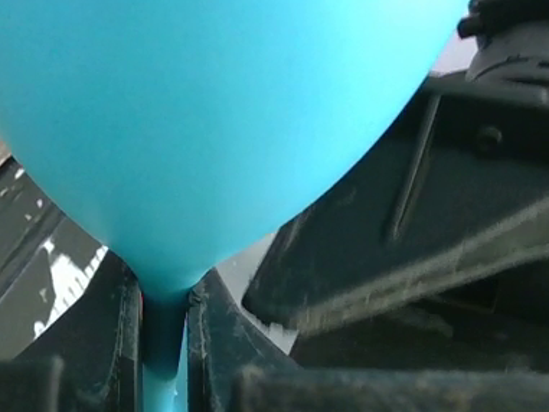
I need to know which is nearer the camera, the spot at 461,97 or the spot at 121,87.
The spot at 121,87 is the nearer one.
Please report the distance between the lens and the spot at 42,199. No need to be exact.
Maybe 0.46 m.
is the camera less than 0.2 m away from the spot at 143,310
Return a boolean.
True
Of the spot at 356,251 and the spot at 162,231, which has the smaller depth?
The spot at 162,231 is nearer.
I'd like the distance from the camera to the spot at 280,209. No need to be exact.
Around 0.09 m.
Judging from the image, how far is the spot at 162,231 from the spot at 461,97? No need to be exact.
About 0.11 m, straight-line.
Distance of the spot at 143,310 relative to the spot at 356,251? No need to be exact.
Around 0.05 m, point to point.
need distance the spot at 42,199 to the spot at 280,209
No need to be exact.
The distance is about 0.42 m.
